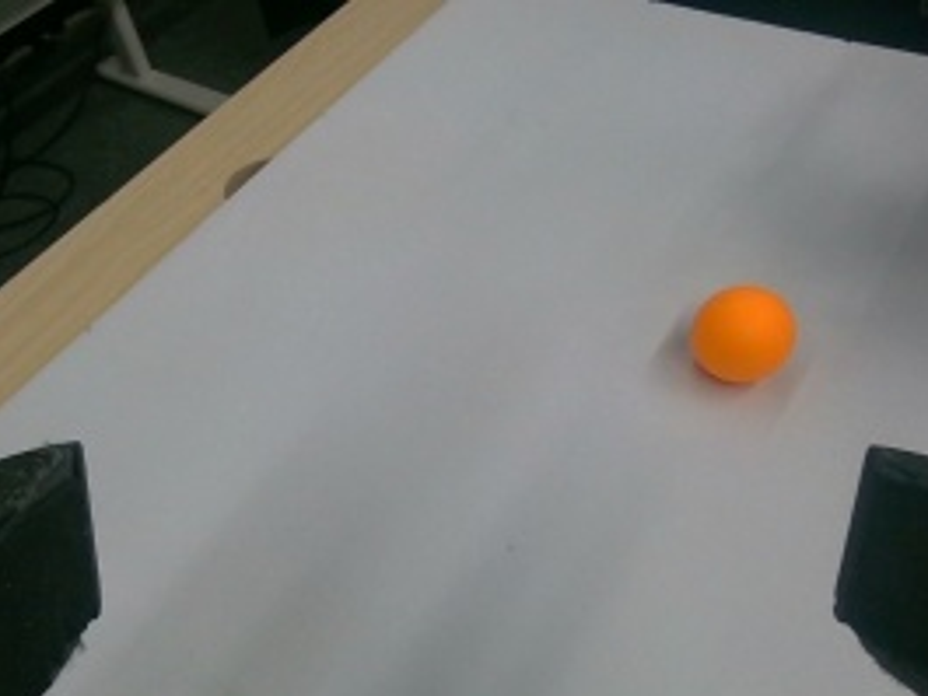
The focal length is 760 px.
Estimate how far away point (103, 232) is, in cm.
46.8
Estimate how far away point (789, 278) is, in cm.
35.9
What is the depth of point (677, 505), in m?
0.301
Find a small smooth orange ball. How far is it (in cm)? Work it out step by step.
Position in the image: (740, 341)
Edge pixels: (744, 288), (744, 382)
Apparent size = 382 - 288 = 94 px
Real size ≈ 3.8 cm
Depth = focal length * real size / apparent size = 760 * 3.8 / 94 = 30.7 cm
